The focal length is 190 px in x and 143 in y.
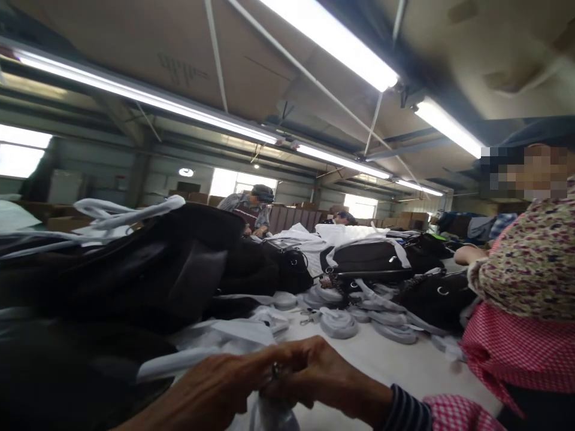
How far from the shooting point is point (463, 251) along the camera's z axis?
0.49m

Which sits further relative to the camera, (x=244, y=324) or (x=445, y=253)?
(x=445, y=253)

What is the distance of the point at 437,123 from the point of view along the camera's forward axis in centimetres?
73.3

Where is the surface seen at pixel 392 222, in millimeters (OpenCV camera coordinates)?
(3698, 341, 6049)

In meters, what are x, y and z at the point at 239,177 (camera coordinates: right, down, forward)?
(-1.549, -1.680, 6.534)

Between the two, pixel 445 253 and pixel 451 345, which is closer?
pixel 451 345

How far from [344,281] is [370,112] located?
42.60 inches

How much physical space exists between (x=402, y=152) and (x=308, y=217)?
12.589 ft

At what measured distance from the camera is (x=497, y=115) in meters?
0.65

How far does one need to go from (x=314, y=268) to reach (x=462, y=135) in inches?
43.62

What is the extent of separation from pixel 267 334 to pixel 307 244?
0.40 metres

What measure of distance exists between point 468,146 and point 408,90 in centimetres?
53.9

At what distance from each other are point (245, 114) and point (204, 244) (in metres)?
1.14

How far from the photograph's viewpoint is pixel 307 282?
680 millimetres

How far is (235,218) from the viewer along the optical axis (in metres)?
0.58

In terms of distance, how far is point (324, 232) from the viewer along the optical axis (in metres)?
1.10

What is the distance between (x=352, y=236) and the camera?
1016 millimetres

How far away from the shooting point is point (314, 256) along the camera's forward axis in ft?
2.94

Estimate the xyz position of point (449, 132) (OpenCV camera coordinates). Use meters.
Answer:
(0.766, -0.524, 0.768)

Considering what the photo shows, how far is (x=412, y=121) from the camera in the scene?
3.047ft
